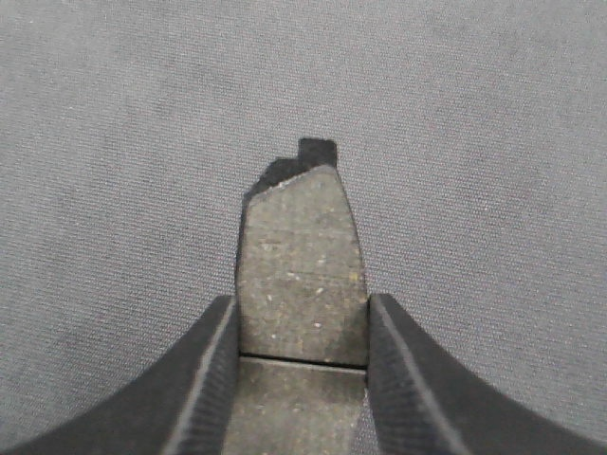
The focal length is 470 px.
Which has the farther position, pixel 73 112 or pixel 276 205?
pixel 73 112

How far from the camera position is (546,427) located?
65 mm

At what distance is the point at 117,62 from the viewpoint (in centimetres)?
33.1

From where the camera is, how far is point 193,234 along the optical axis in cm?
29.0

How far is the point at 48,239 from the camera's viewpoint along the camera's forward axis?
0.965ft

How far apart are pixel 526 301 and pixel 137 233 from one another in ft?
0.767

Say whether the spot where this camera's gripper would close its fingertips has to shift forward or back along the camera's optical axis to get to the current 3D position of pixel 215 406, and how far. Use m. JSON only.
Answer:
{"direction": "back", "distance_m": 0.029}

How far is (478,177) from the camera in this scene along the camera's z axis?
0.293 m

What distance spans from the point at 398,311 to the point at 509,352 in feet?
0.623

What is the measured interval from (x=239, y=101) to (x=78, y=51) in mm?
125

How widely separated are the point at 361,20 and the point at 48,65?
223mm

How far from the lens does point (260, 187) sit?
0.432 feet

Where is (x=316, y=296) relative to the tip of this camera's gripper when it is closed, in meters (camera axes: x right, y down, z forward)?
(0.003, -0.008, 0.000)

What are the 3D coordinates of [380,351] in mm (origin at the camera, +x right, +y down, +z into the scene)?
(17, 31, 103)

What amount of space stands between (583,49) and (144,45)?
0.301 m

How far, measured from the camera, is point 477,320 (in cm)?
26.8

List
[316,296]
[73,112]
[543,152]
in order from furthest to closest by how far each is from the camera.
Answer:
[73,112] → [543,152] → [316,296]

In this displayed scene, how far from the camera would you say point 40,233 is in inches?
11.64

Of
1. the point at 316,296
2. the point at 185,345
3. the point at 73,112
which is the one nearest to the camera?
the point at 185,345

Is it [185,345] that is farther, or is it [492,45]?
[492,45]

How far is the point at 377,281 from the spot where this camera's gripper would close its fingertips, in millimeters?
163

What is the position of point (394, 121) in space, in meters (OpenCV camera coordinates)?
(0.059, -0.059, 0.307)

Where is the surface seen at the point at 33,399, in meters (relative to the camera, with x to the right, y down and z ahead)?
(-0.153, 0.107, 0.269)

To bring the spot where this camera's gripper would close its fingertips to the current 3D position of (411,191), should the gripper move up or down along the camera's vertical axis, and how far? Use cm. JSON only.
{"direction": "up", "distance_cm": 4.2}

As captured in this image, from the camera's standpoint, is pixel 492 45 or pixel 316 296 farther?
pixel 492 45

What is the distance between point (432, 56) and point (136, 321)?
0.256 metres

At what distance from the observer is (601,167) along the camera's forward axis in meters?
0.291
